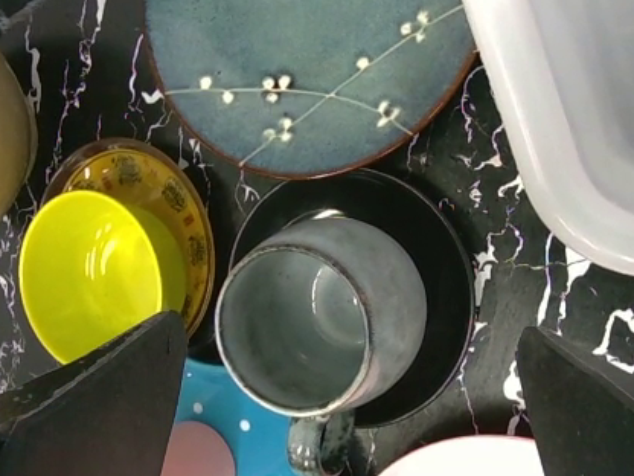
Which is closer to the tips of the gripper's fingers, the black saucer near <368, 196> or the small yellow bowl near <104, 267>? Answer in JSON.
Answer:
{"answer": "black saucer"}
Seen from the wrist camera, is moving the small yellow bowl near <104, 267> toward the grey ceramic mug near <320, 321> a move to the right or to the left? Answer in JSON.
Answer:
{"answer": "right"}
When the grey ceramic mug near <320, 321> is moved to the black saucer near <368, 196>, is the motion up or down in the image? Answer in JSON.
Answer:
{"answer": "up"}
